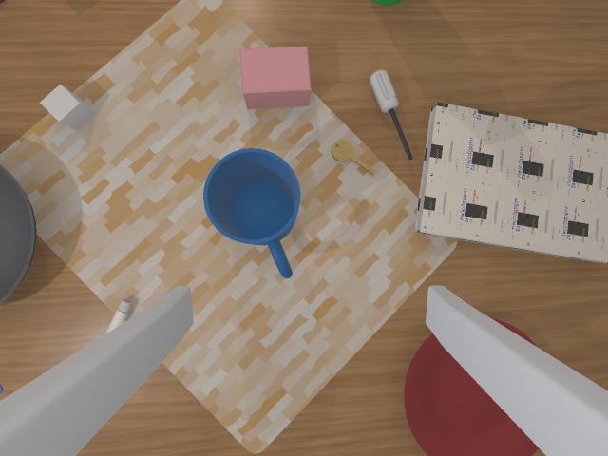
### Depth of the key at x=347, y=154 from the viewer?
35.3 centimetres

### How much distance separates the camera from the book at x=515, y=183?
34.9 centimetres

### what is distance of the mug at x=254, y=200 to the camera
34.3 centimetres

